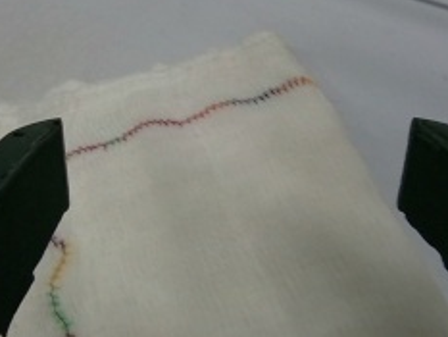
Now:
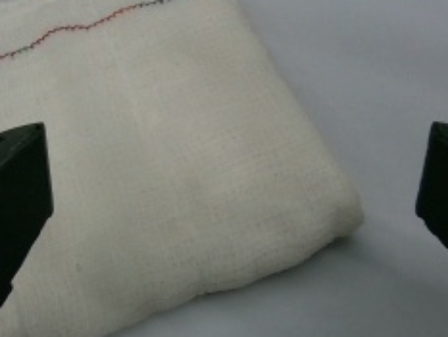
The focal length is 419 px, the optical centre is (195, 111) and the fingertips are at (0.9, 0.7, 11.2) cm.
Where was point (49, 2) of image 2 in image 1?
[139, 89]
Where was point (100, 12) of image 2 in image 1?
[193, 106]
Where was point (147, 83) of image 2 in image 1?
[242, 193]
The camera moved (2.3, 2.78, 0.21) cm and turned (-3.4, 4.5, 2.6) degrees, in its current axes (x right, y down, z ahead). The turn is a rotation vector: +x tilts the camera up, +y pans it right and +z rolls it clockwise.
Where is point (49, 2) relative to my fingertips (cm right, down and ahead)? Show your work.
In image 1: (139, 89)
Lens distortion: small
With the camera's turn undone = (139, 89) rotated by (3.4, -4.5, -2.6) degrees = (103, 67)
Parallax in y = 67 - 2 = 65 px
Pixels from centre = 67 - 111 = -44 px
Depth = (focal length * move down - pixels from centre * move ahead) / parallax = (419 * 2.78 - (-44) * 0.21) / 65 = (1164.82 - (-9.24)) / 65 = 1174.06 / 65 = 18.1 cm
Right of the camera = (x - centre x) * depth / focal length = (49 - 195) * 18.1 / 419 = -6.3 cm
Down from the camera = (y - centre y) * depth / focal length = (2 - 111) * 18.1 / 419 = -4.7 cm
Offset = (right, down, depth) - fingertips = (-6.3, -4.7, 18.1) - (0.9, 0.7, 11.2) = (-7.2, -5.4, 6.9) cm
Would the fingertips close on that exact spot? no
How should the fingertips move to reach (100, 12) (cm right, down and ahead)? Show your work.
In image 1: (193, 106)
Lens distortion: small
With the camera's turn undone = (193, 106) rotated by (3.4, -4.5, -2.6) degrees = (159, 82)
Parallax in y = 82 - 12 = 70 px
Pixels from centre = 82 - 111 = -29 px
Depth = (focal length * move down - pixels from centre * move ahead) / parallax = (419 * 2.78 - (-29) * 0.21) / 70 = (1164.82 - (-6.09)) / 70 = 1170.91 / 70 = 16.7 cm
Right of the camera = (x - centre x) * depth / focal length = (100 - 195) * 16.7 / 419 = -3.8 cm
Down from the camera = (y - centre y) * depth / focal length = (12 - 111) * 16.7 / 419 = -3.9 cm
Offset = (right, down, depth) - fingertips = (-3.8, -3.9, 16.7) - (0.9, 0.7, 11.2) = (-4.7, -4.6, 5.5) cm
Would the fingertips close on that exact spot? no
